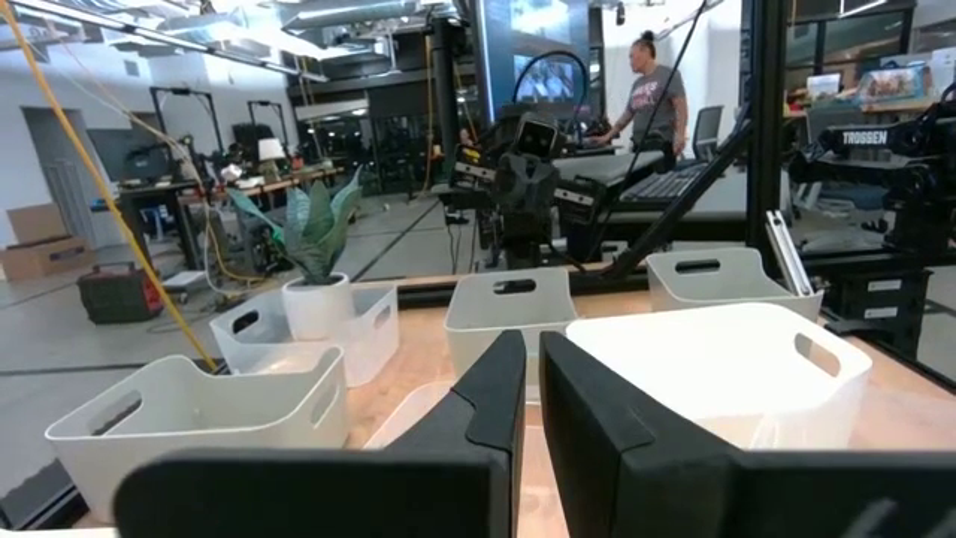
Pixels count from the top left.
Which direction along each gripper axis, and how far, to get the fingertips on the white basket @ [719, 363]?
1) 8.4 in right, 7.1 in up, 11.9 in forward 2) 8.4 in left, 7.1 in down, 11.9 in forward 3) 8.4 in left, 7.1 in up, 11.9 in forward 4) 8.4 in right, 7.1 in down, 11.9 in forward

4) 8.4 in right, 7.1 in down, 11.9 in forward

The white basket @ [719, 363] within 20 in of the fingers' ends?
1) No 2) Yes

2) Yes

